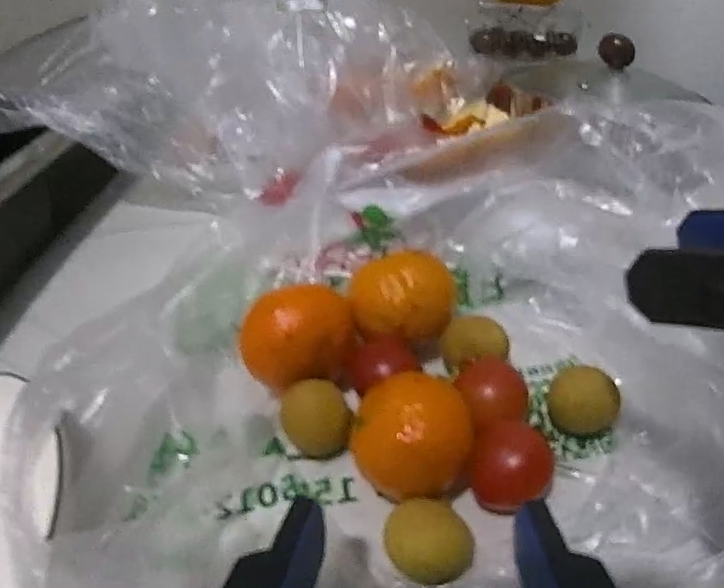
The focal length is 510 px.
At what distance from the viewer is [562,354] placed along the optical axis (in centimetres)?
20.0

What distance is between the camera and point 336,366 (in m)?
0.183

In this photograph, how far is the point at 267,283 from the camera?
0.770 ft

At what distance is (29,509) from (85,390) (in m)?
0.054

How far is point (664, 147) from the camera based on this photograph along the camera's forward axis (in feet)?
0.601

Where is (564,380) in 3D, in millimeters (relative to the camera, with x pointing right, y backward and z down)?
(70, -163, 29)

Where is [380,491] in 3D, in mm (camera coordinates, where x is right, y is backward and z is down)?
(5, -146, 60)

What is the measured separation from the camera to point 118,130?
35.2cm

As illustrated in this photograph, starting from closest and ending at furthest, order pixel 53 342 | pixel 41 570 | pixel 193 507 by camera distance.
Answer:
pixel 41 570
pixel 193 507
pixel 53 342

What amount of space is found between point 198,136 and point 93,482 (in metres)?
0.254

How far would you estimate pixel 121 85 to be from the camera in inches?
14.50

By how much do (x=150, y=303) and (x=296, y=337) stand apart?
7.2 centimetres

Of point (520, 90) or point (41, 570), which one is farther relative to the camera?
point (520, 90)

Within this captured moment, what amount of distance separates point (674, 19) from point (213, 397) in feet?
2.271

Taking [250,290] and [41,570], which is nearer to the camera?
[41,570]

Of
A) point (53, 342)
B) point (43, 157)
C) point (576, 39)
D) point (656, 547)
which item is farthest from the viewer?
point (576, 39)

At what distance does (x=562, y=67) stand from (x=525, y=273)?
23.5 cm

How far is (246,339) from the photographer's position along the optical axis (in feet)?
0.601

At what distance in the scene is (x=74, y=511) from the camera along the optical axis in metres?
0.137

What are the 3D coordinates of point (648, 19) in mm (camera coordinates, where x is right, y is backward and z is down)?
(349, -509, -379)

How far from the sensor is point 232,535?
0.500ft

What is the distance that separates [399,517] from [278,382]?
0.231 feet
